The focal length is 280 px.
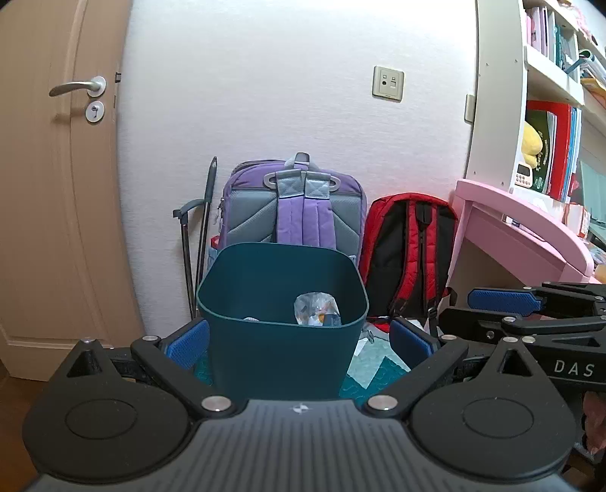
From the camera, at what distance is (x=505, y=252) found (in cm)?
55.7

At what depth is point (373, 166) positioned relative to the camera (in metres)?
0.718

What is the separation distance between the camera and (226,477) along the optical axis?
3.8 cm

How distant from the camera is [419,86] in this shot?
0.628 metres

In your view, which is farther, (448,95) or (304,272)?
(448,95)

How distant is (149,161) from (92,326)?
1.822 ft

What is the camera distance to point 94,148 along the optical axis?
0.526 meters

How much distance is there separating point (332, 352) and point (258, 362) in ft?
0.307

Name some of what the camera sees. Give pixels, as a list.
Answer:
- teal bin (282, 322)

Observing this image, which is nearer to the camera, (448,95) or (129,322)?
(448,95)

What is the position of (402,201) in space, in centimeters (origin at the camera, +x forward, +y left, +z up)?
(69.6, -26.5, 13.1)

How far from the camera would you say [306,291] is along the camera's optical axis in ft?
1.769

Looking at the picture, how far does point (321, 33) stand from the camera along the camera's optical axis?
0.561m

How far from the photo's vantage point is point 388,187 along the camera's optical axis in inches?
29.33

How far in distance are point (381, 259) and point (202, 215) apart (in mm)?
486

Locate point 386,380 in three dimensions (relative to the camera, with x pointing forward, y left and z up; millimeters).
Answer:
(582, -200, -293)

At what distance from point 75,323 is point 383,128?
1.099m
